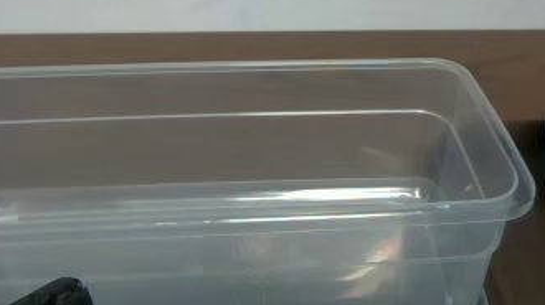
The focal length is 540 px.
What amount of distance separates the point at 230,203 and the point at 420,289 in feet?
0.51

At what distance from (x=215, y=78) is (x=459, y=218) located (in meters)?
0.17

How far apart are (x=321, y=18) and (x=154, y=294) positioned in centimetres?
43.4

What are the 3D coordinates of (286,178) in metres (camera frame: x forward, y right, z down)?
(0.363, 0.010, 0.017)

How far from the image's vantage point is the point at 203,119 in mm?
332

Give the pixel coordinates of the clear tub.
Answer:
[170,172]

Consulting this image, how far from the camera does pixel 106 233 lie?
0.21 metres

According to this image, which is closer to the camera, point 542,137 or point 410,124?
point 410,124

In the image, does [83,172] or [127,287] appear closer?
[127,287]

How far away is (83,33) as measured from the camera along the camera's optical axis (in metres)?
0.63

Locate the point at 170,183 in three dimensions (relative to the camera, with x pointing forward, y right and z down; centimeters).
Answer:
(36.9, -6.6, 2.0)

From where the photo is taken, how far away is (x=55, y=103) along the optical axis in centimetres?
32.7

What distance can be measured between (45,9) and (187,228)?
19.69 inches

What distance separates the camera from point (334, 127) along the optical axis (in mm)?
332

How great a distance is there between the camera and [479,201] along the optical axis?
204mm

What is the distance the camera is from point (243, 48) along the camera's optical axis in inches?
22.91

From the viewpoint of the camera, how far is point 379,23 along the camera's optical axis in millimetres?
601

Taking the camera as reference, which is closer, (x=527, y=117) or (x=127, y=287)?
(x=127, y=287)
